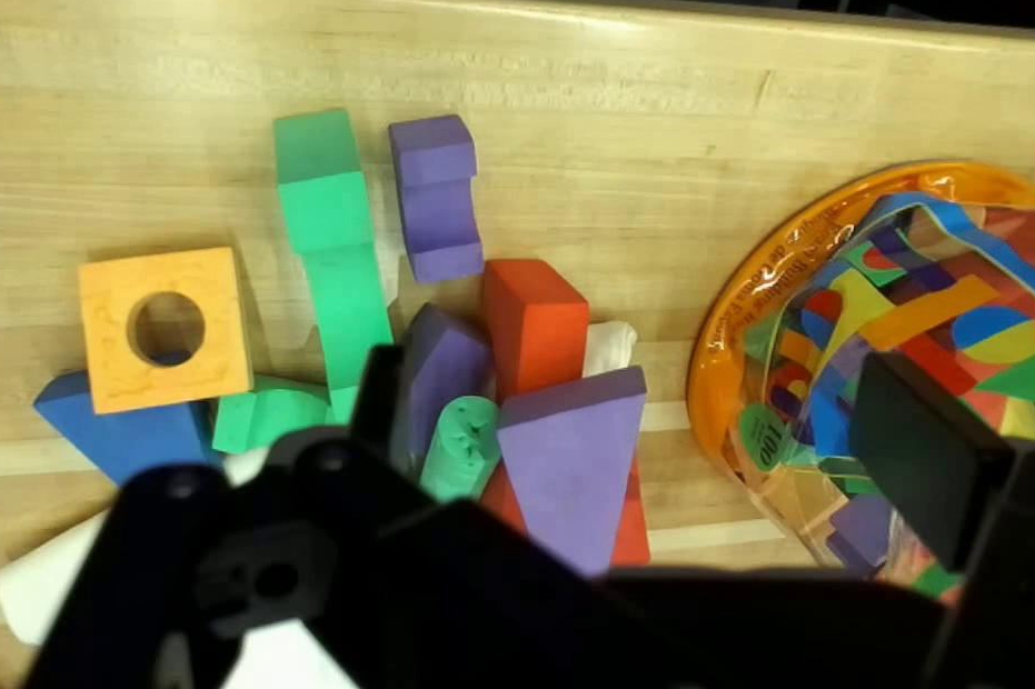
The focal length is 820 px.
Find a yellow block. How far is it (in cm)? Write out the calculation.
Location: (131, 385)
Edge pixels: (85, 340), (242, 318)
Size in pixels = √((242 - 85)² + (340 - 318)²) = 159 px
Physical size ≈ 7.5 cm
Depth = focal length · physical size / size in pixels = 820 · 7.5 / 159 = 38.7 cm
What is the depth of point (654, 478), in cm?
61.8
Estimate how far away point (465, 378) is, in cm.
45.7
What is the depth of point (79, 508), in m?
0.497
